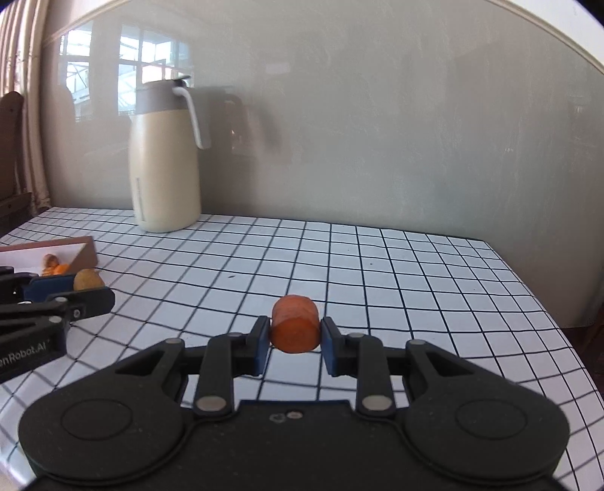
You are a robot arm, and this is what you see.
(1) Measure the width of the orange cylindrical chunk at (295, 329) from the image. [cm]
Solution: around 2.3 centimeters
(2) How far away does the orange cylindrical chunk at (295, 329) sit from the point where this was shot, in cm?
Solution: around 13.0 centimeters
